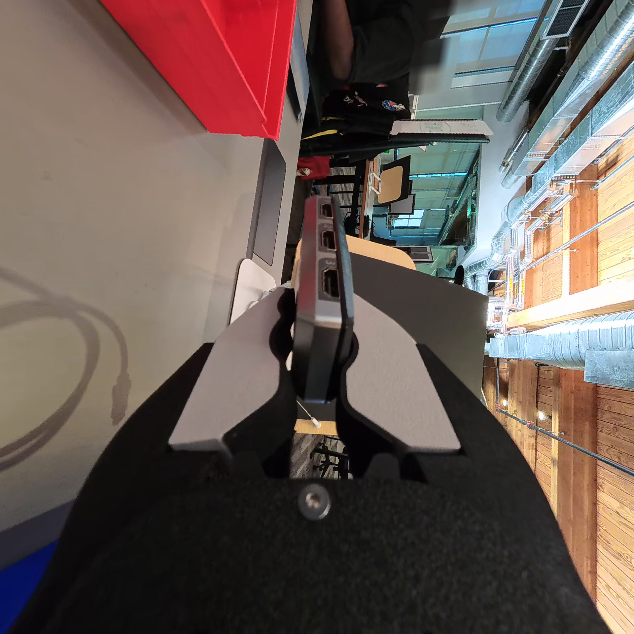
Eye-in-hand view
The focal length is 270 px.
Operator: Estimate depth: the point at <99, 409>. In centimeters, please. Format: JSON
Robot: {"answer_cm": 26.6}
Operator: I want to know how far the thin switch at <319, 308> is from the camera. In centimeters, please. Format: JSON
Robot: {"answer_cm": 7.7}
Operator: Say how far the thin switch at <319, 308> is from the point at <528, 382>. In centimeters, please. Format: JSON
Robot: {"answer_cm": 576.7}
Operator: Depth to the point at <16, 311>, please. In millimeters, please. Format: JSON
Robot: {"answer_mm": 199}
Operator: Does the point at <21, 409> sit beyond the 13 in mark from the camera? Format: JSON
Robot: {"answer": false}
